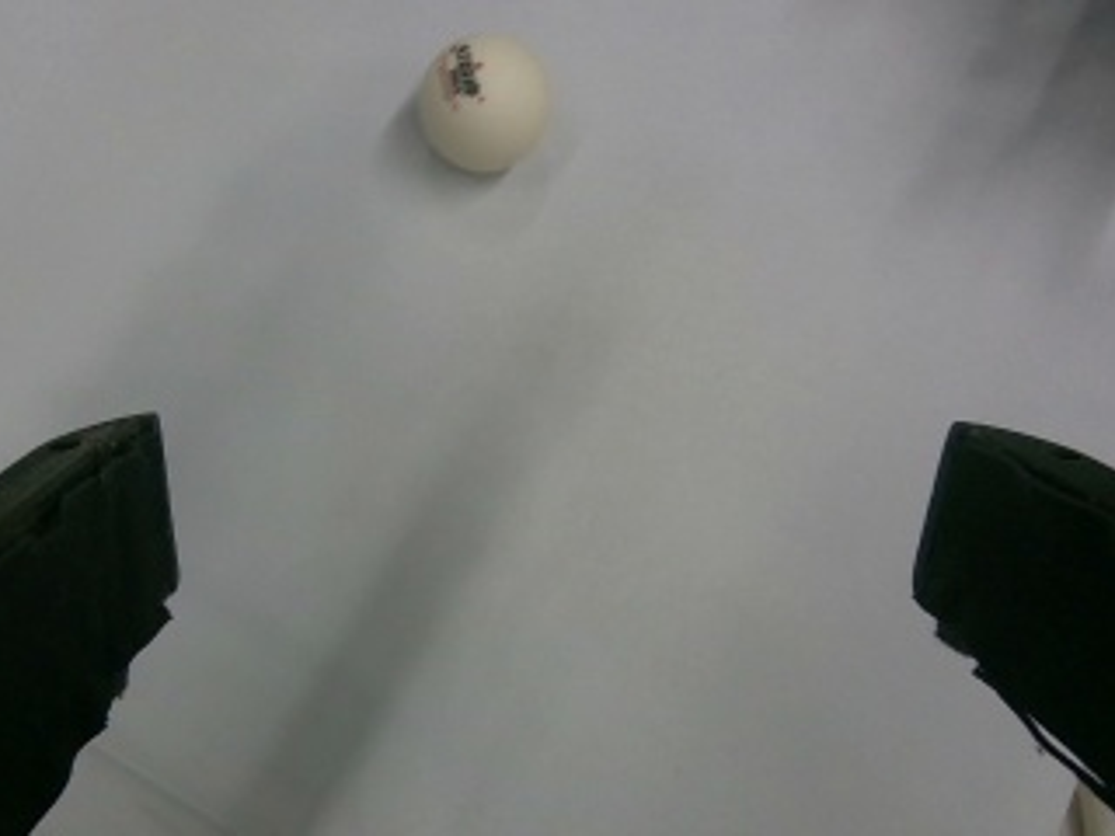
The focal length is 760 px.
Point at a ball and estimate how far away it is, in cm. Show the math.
Pixel: (486, 106)
Opposite edges: (435, 153), (531, 57)
Apparent size = √((531 − 435)² + (153 − 57)²) = 136 px
True size ≈ 3.9 cm
Depth = focal length × true size ÷ apparent size = 760 × 3.9 ÷ 136 = 21.8 cm
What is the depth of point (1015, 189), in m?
0.26
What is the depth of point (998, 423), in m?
0.25
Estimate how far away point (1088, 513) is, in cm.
6.9
